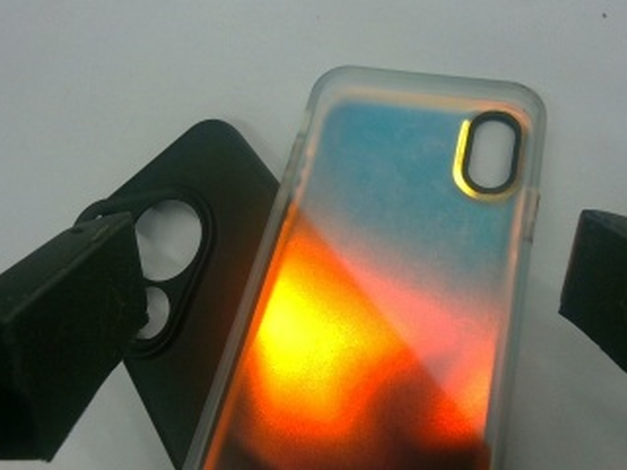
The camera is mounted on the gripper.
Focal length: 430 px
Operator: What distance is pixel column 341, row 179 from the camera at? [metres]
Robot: 0.146 m.
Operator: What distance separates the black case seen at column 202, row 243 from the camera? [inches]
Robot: 5.7 in.
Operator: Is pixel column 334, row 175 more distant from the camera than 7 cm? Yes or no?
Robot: Yes.
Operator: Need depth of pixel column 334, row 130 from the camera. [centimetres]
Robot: 15.4 cm.
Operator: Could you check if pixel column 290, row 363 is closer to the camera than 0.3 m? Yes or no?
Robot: Yes.
